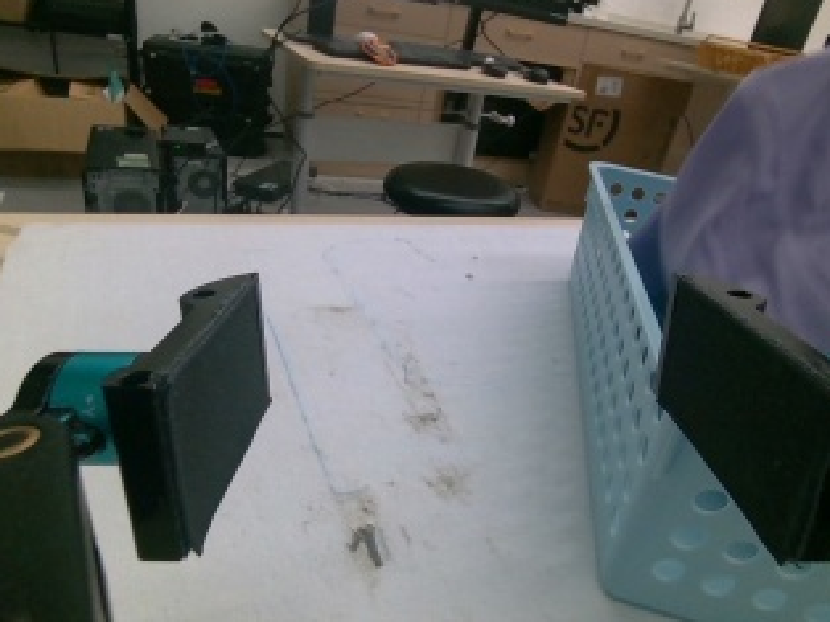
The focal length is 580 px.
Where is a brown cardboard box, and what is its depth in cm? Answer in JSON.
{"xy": [617, 125], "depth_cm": 258.1}
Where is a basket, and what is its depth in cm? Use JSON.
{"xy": [685, 562], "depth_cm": 17.2}
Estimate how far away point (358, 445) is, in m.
0.236
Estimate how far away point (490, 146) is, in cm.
278.4
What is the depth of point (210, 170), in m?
1.564
